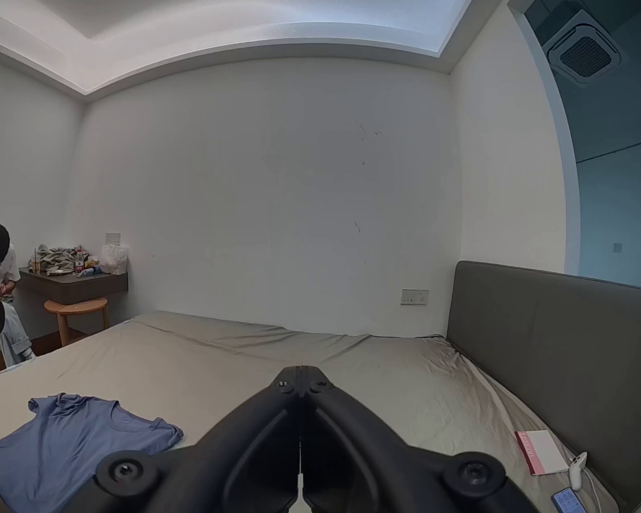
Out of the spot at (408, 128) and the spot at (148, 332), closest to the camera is the spot at (148, 332).
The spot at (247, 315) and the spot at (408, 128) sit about 1.6 m from each other.
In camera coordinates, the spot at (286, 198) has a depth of 1.5 m.
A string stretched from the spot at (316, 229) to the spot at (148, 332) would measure 1.1 m.
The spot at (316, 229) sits 1.5 m from the camera.
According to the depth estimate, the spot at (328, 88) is 1.5 m from the camera.
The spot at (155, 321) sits 1.3 m from the camera.
